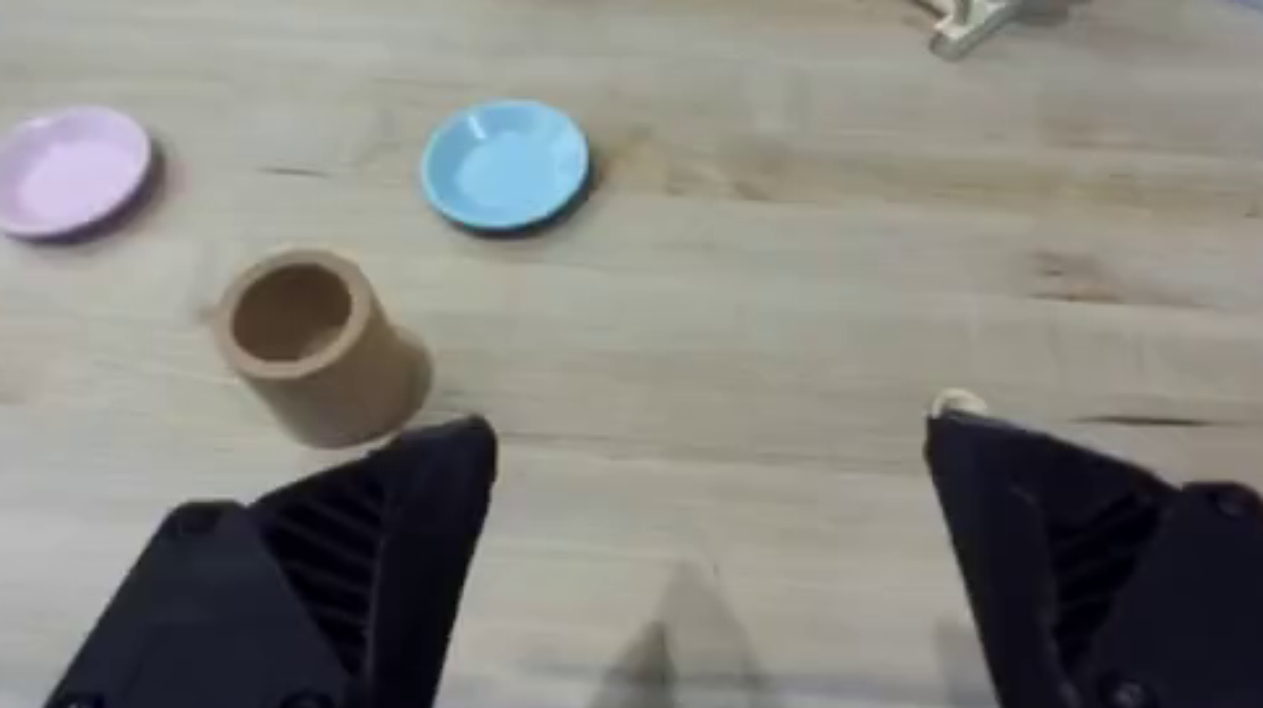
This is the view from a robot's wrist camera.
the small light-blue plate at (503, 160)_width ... 0.08m.
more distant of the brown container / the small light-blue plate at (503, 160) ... The small light-blue plate.
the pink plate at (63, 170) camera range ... 0.46m.
